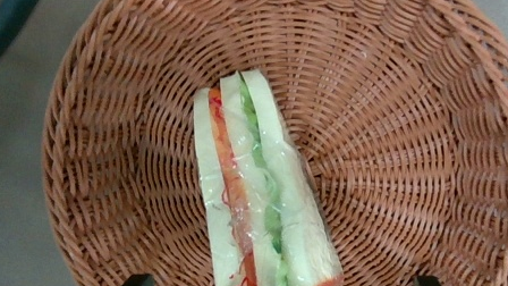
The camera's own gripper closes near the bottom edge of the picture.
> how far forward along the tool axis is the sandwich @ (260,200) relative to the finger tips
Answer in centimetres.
About 5.7 centimetres along the axis.
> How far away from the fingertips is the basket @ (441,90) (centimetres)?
The basket @ (441,90) is 16.4 centimetres away.
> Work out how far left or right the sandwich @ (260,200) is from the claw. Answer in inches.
It's 0.7 inches to the left.
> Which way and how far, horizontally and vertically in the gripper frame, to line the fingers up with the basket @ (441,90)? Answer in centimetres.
Go 8.8 centimetres to the right and 6.5 centimetres up.
